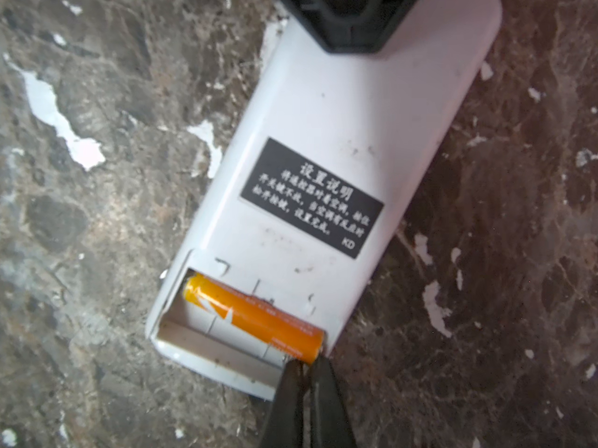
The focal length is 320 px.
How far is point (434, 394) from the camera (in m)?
0.118
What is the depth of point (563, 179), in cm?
11.5
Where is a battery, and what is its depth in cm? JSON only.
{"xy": [242, 310], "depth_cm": 8.9}
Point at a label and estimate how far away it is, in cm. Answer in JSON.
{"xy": [292, 187], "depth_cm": 8.5}
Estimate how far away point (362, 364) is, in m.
0.114
